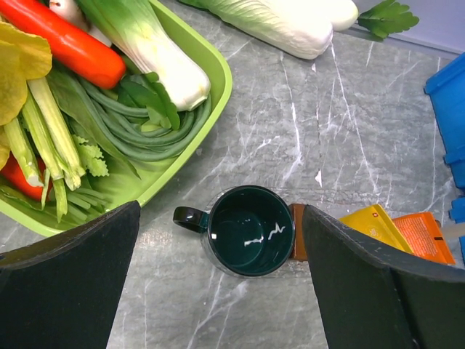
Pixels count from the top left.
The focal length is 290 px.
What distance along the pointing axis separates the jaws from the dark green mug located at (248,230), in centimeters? About 9.2 centimeters.
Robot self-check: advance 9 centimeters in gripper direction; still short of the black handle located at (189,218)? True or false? False.
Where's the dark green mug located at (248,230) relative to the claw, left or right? Right.
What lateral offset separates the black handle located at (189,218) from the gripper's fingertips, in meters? Left: 0.036 meters.
